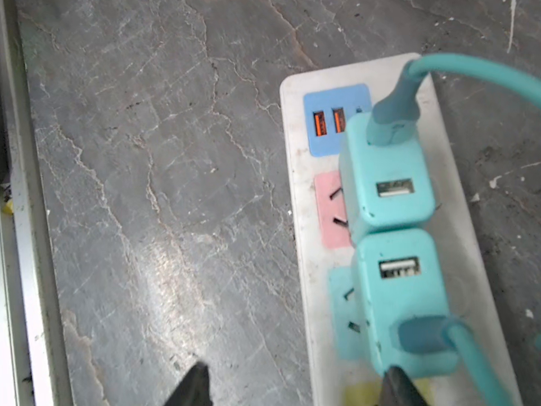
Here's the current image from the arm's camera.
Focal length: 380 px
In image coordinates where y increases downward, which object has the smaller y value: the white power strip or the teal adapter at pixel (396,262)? The teal adapter.
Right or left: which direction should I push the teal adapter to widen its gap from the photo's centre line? Right.
